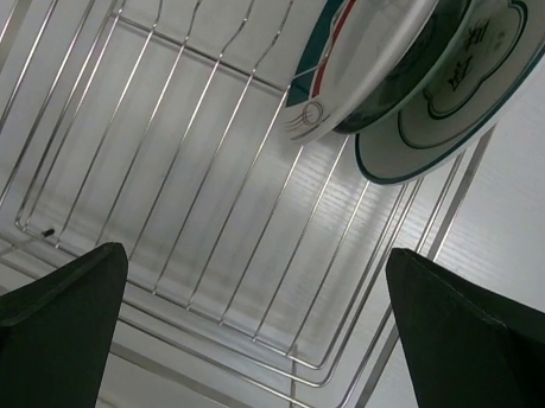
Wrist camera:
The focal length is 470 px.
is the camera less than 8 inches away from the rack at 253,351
no

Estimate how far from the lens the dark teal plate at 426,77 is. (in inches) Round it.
The dark teal plate at 426,77 sits about 10 inches away.

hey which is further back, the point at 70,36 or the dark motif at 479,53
Farther: the point at 70,36

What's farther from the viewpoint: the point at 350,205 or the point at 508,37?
The point at 350,205 is deeper.

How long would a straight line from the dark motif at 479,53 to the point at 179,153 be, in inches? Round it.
That's roughly 9 inches.

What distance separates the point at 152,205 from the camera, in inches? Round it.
Maybe 16 inches.

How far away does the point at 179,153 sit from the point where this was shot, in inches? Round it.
Somewhere near 16 inches.

